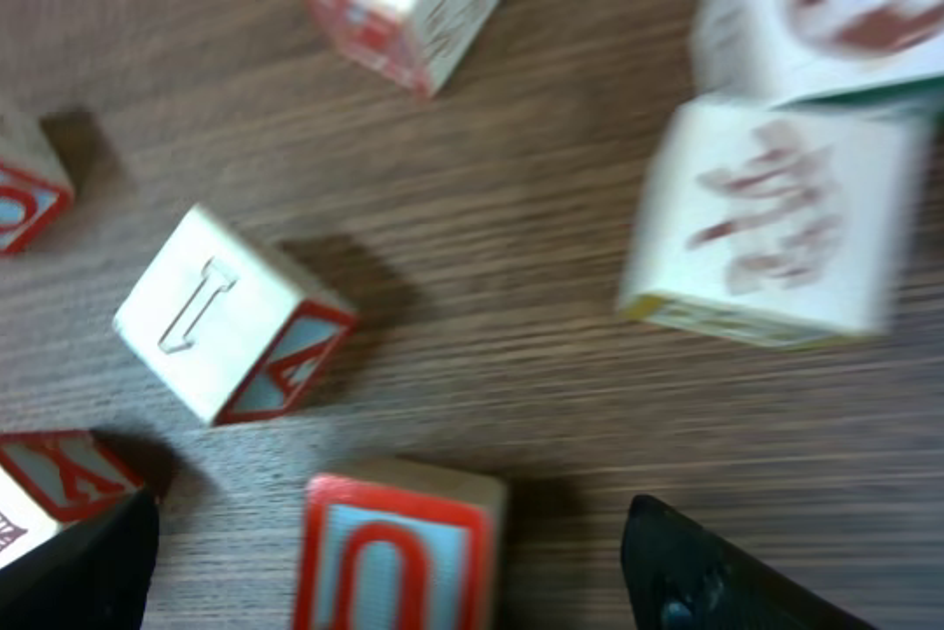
To reach the top cube seen at column 785, row 51, the hand has to go right.
Along the tool axis, the small pale wooden cube seen at column 35, row 482 sits beyond the tool tip by 2.0cm.
To bring the tool in line with the small pale wooden cube seen at column 35, row 482, nudge it left.
Along the camera's viewing axis, the top cube seen at column 785, row 51 is 8.6cm out.
